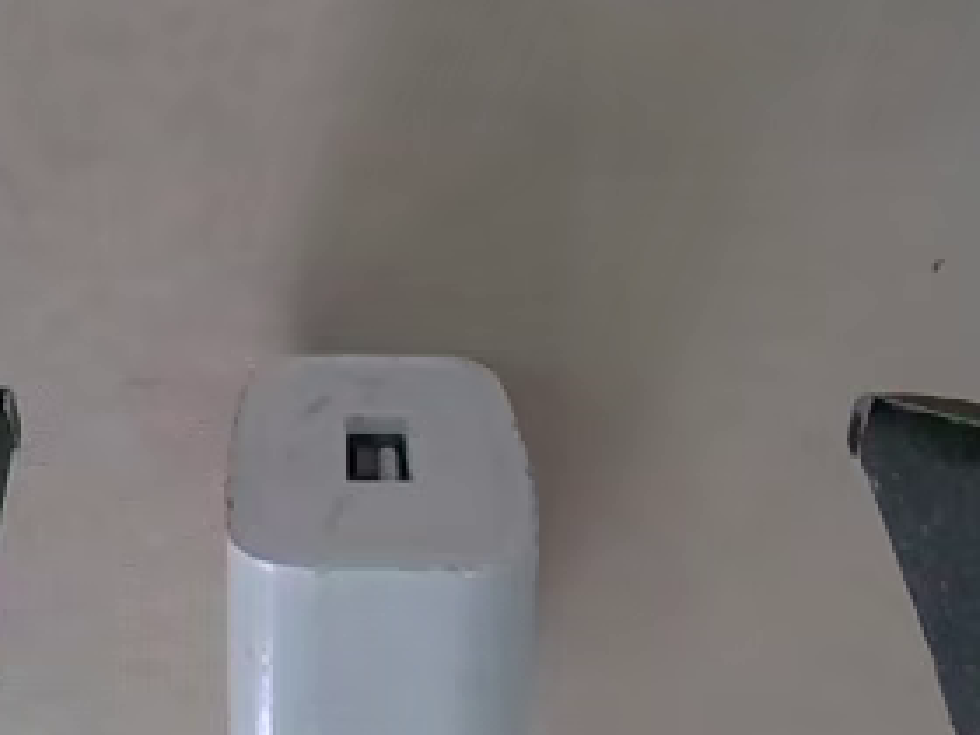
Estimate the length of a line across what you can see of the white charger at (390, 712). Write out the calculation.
Real size ≈ 2.3 cm
Opposite edges: (229, 712), (526, 712)
Size in the image = 526 - 229 = 297 px
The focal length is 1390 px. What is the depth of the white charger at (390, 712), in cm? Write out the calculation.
Depth = focal length * real size / size in the image = 1390 * 2.3 / 297 = 10.8 cm
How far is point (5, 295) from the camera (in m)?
0.125
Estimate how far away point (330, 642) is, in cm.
10.2
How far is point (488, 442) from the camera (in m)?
0.114
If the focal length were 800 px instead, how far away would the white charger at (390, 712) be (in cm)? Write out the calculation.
Depth = focal length * real size / size in the image = 800 * 2.3 / 297 = 6.2 cm
